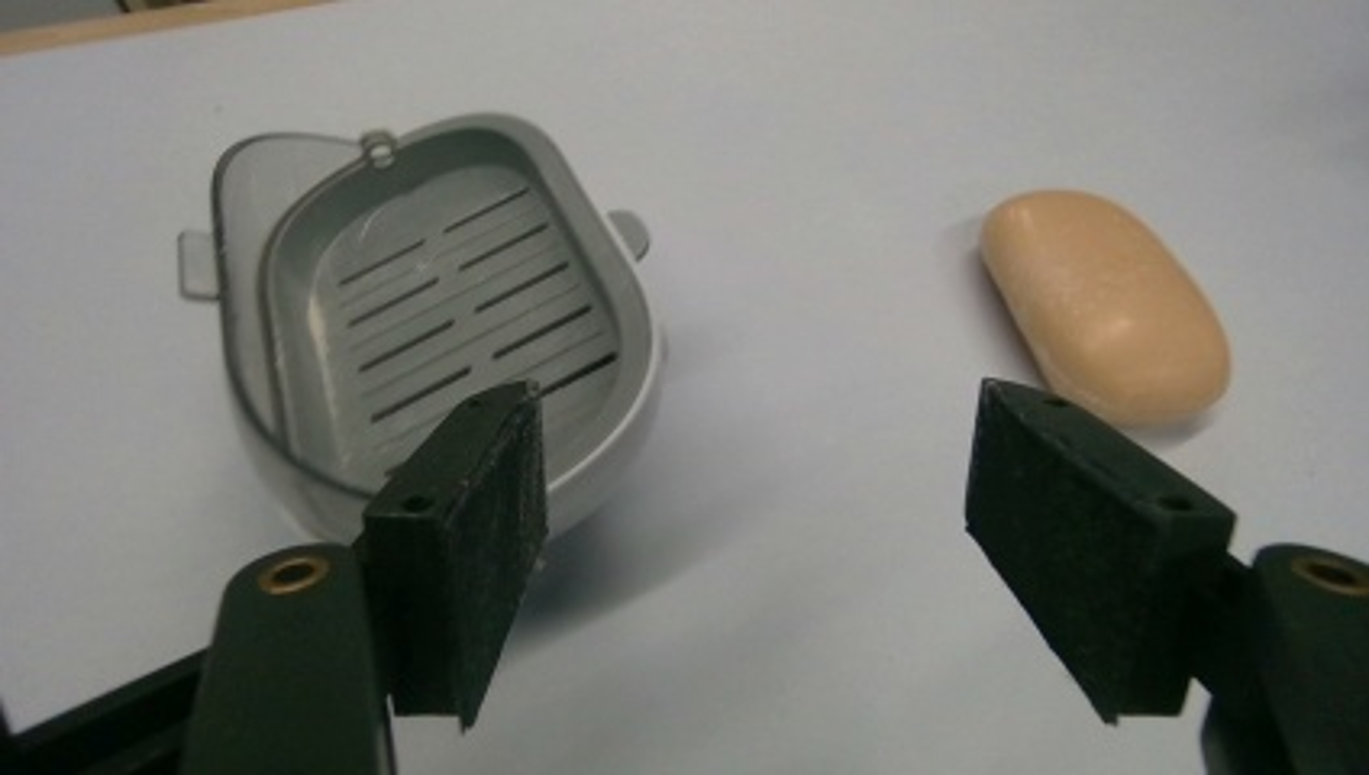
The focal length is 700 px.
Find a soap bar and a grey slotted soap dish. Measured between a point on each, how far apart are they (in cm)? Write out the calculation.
Soap bar: at (1115, 318), depth ≈ 19.6 cm
Grey slotted soap dish: at (424, 279), depth ≈ 18.5 cm
Gap in the image plane ≈ 19.0 cm
Depth gap = 19.6 - 18.5 = 1.1 cm
Straight-line distance = sqrt(gap in the image plane^2 + depth gap^2) = sqrt(19.0^2 + 1.1^2) = 19.0 cm
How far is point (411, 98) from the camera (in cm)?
29.5
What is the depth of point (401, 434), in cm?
16.0
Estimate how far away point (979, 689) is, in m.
0.157
